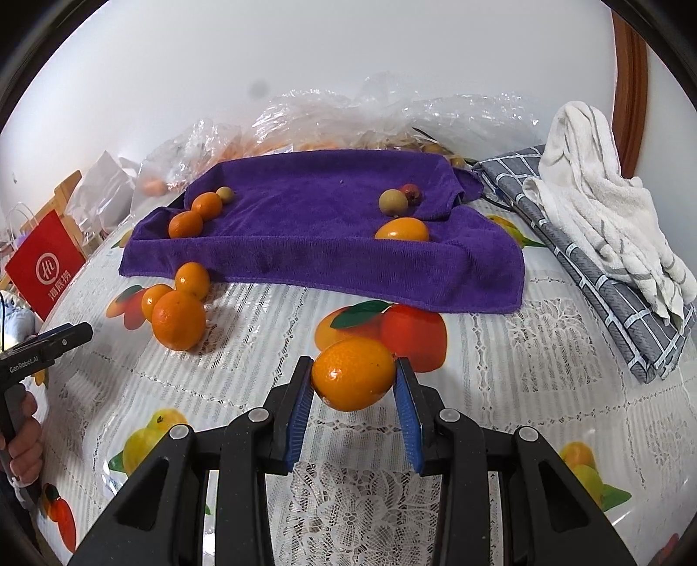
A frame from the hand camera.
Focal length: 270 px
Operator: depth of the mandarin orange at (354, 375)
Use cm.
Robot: It's 10.4 centimetres away.
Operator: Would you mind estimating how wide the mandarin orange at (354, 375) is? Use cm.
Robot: Something like 3.6 centimetres.
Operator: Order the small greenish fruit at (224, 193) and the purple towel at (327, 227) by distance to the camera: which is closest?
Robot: That's the purple towel.
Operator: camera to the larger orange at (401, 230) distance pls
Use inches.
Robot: Depth: 7.5 inches.
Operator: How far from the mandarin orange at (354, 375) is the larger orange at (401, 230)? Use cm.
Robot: roughly 12.3 centimetres
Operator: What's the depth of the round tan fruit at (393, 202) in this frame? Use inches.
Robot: Depth: 9.4 inches.
